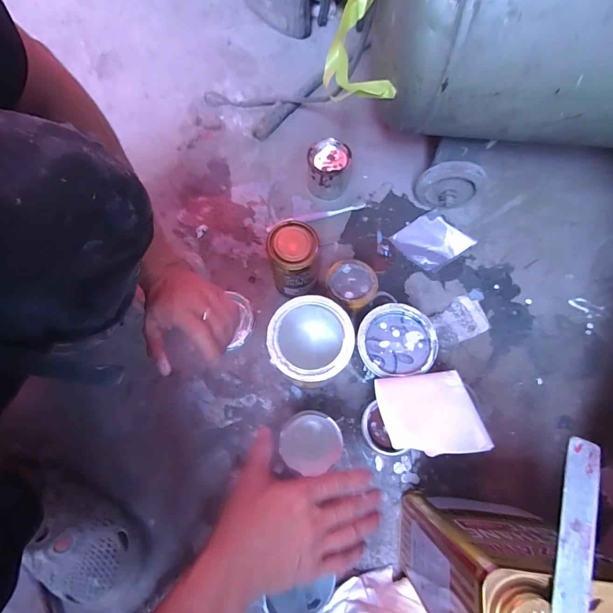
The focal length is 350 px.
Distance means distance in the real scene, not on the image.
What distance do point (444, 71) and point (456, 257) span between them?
324 millimetres

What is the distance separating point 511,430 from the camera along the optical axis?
520mm

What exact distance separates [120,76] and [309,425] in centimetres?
84.4

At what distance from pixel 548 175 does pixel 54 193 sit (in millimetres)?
762

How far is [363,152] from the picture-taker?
0.683 m

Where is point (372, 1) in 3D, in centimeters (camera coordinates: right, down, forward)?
(7.1, -32.6, 37.4)

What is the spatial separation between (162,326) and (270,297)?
218mm

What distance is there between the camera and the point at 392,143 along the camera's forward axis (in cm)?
68.5

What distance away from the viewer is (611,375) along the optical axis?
0.545m

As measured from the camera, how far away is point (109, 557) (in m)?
0.450

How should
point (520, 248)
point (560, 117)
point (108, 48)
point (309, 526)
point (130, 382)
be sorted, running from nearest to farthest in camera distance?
point (309, 526) → point (560, 117) → point (130, 382) → point (520, 248) → point (108, 48)

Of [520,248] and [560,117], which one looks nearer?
[560,117]

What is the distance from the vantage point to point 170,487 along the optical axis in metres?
0.504

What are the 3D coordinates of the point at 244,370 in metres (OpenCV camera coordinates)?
(-0.099, 0.101, 0.554)

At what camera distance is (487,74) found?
1.123 ft

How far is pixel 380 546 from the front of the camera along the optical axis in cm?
48.2

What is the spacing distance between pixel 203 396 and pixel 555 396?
0.543 m

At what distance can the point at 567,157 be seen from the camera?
25.81 inches

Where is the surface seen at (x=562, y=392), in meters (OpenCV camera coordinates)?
(0.395, 0.132, 0.539)

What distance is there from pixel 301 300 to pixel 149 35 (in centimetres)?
78.4

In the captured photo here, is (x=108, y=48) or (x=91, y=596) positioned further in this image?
(x=108, y=48)

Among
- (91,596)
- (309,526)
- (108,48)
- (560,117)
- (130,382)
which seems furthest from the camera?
(108,48)

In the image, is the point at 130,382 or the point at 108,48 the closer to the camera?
the point at 130,382
